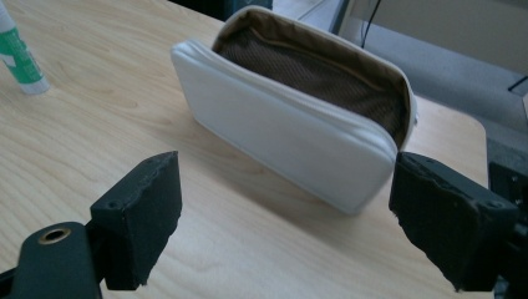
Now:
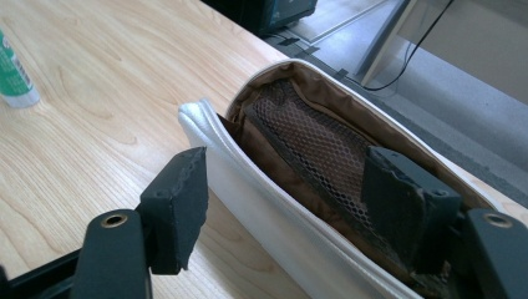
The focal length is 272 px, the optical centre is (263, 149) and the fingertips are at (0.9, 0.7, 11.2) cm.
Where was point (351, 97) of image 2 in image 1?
[294, 24]
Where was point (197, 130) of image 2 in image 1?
[188, 59]
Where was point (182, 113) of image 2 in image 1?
[174, 51]
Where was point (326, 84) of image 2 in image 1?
[275, 19]
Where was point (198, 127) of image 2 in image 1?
[189, 56]
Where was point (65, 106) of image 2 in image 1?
[72, 89]
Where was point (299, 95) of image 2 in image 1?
[258, 37]
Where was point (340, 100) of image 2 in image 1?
[286, 29]
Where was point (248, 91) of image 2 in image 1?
[220, 43]
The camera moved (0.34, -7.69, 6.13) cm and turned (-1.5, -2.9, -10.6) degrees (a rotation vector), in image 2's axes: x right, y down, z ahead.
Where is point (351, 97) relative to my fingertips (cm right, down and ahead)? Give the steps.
Match in image 1: (294, 24)
Lens distortion: small
With the camera's turn undone = (294, 24) rotated by (1.5, 2.9, 10.6) degrees = (332, 23)
Disparity in y = 23 - 97 = -74 px
Pixels from centre = 23 - 149 = -126 px
Depth = (focal length * move down - pixels from centre * move ahead) / disparity = (272 * (-7.69) - (-126) * 6.13) / (-74) = (-2091.68 - (-772.38)) / (-74) = -1319.3 / (-74) = 17.8 cm
Right of the camera = (x - centre x) * depth / focal length = (351 - 263) * 17.8 / 272 = 5.8 cm
Down from the camera = (y - centre y) * depth / focal length = (97 - 149) * 17.8 / 272 = -3.4 cm
From the fingertips = (right, down, depth) - fingertips = (5.8, -3.4, 17.8) - (0.9, 0.7, 11.2) = (4.9, -4.1, 6.6) cm
Between the fingers? no
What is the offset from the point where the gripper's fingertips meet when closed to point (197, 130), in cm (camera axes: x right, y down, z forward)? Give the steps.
Match in image 1: (188, 59)
Lens distortion: small
With the camera's turn undone = (188, 59) rotated by (1.5, 2.9, 10.6) degrees = (220, 41)
Disparity in y = 41 - 130 = -89 px
Pixels from centre = 41 - 149 = -108 px
Depth = (focal length * move down - pixels from centre * move ahead) / disparity = (272 * (-7.69) - (-108) * 6.13) / (-89) = (-2091.68 - (-662.04)) / (-89) = -1429.64 / (-89) = 16.1 cm
Right of the camera = (x - centre x) * depth / focal length = (197 - 263) * 16.1 / 272 = -3.9 cm
Down from the camera = (y - centre y) * depth / focal length = (130 - 149) * 16.1 / 272 = -1.1 cm
From the fingertips = (right, down, depth) - fingertips = (-3.9, -1.1, 16.1) - (0.9, 0.7, 11.2) = (-4.8, -1.8, 4.9) cm
Between the fingers? no
